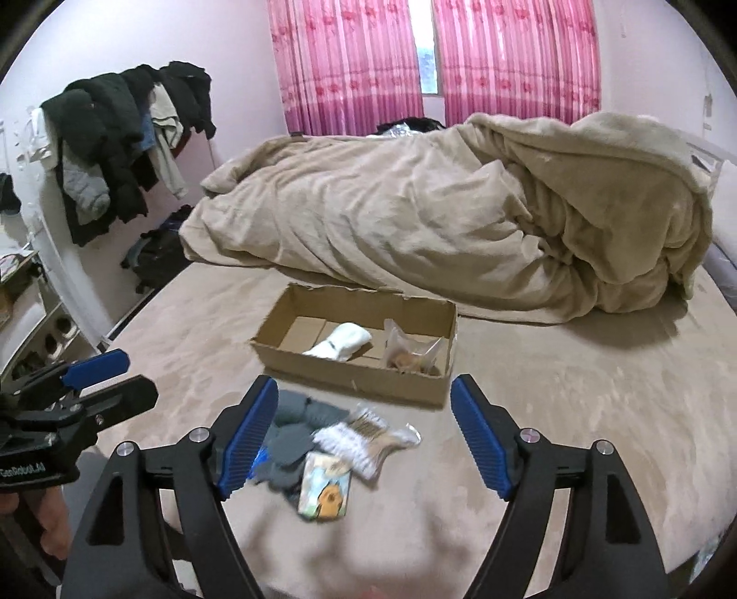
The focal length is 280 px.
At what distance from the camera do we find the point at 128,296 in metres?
1.324

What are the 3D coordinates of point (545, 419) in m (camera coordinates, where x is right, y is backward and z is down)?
(0.225, -0.280, 0.145)

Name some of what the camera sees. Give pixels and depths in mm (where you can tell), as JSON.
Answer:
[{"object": "white rolled sock", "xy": [341, 347], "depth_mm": 370}, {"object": "white patterned packet", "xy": [359, 437], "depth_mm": 250}, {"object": "rack", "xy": [124, 138]}, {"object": "small printed carton", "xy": [324, 493], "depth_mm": 219}, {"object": "black bag", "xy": [156, 257], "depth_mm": 1155}, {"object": "open cardboard box", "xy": [349, 376], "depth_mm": 326}]

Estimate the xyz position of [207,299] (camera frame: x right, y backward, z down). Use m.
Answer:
(-0.336, -0.543, -0.007)

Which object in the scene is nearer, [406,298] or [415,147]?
[406,298]

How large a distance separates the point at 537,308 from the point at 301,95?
2.874 meters

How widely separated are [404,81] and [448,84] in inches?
15.51

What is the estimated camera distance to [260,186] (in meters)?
0.566

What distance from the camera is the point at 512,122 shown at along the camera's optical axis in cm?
33.6

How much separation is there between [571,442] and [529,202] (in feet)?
1.153

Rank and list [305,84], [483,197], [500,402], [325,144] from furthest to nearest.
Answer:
[305,84]
[325,144]
[483,197]
[500,402]

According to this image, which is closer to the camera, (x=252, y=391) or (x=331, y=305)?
(x=252, y=391)

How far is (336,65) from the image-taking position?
1.950 metres

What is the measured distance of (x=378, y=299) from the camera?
0.397 metres

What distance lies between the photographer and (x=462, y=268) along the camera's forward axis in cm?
40.0

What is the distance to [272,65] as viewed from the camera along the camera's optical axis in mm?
1988

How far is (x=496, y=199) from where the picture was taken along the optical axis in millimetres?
358

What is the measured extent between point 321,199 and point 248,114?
7.393 ft
